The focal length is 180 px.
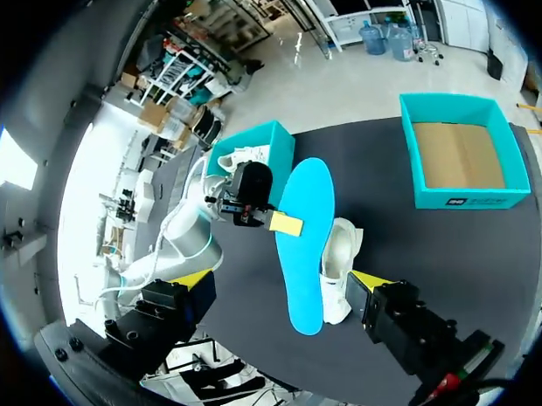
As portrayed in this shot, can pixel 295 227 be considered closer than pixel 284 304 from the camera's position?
Yes

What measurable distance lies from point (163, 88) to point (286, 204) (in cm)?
417.1

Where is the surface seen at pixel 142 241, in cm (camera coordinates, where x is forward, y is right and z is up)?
(166.5, -144.1, -41.9)

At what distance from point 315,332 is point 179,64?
3714mm

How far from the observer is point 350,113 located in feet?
4.833

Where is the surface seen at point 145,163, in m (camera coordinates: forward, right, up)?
(3.454, -2.899, 0.910)

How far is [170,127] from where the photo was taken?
7.359 ft

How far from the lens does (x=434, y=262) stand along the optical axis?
312 millimetres

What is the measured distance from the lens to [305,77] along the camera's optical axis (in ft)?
6.535

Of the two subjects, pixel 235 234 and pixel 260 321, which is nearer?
pixel 260 321

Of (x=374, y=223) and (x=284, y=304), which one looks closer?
(x=374, y=223)

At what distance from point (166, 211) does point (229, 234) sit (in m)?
0.889

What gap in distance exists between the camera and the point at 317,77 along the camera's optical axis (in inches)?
73.29

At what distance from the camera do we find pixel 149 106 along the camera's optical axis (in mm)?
1917

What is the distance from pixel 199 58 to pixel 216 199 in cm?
324.5

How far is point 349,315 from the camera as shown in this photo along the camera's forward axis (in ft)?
1.347

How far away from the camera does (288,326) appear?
0.506 metres
